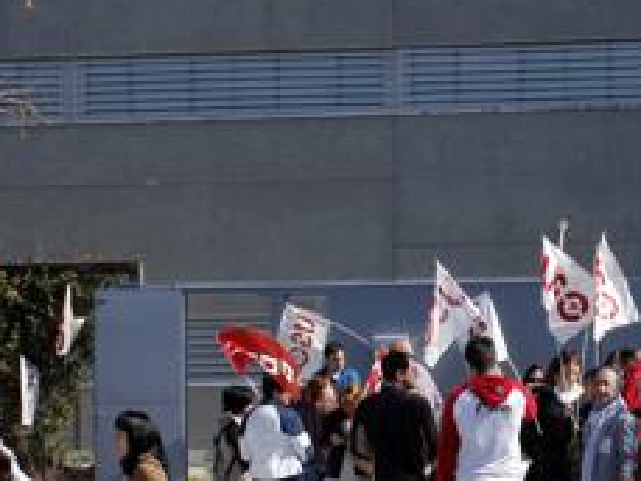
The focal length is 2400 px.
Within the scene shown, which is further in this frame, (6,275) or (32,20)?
(32,20)

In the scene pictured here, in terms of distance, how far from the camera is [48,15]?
40694 millimetres

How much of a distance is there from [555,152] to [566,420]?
20583mm

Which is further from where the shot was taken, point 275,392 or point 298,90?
point 298,90

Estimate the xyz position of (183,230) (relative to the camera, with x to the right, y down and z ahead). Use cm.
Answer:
(-228, -16, 4036)

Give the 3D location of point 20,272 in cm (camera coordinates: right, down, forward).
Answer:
(-346, 38, 2811)

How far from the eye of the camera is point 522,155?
39.1 metres

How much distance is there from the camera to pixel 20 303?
2787cm

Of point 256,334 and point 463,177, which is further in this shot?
point 463,177

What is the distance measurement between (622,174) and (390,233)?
157 inches

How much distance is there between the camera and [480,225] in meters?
39.4

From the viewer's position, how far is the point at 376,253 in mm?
39764

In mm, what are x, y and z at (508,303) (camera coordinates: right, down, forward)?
(2161, 726, 27594)

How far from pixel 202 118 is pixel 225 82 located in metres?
0.72

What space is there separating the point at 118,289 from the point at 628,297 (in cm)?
625

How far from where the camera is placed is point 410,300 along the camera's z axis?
89.7ft

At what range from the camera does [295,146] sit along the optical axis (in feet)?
131

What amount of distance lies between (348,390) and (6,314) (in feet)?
23.3

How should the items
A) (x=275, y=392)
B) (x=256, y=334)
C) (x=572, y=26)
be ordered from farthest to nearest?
(x=572, y=26)
(x=256, y=334)
(x=275, y=392)

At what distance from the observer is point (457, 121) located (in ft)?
129

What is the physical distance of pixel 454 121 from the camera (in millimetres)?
39371

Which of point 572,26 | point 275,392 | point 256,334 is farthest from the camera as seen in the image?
point 572,26

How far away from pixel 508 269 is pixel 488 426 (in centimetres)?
2431
